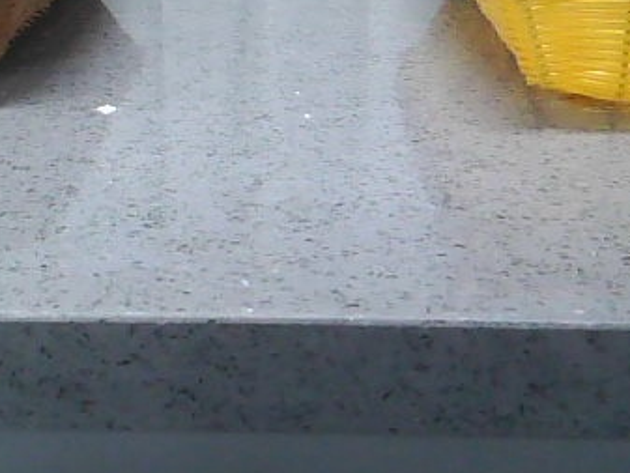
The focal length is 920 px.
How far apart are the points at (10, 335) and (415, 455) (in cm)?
13.2
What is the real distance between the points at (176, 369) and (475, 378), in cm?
8.3
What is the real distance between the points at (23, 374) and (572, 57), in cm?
24.4
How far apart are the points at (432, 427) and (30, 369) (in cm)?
11.5
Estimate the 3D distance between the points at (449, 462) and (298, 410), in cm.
6.3
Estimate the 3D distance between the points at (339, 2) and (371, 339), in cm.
65.3
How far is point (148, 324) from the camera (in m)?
0.252
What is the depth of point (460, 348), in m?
0.251
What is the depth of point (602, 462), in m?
0.292
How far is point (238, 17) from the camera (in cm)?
86.5
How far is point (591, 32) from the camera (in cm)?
35.5
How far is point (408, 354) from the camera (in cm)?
25.2
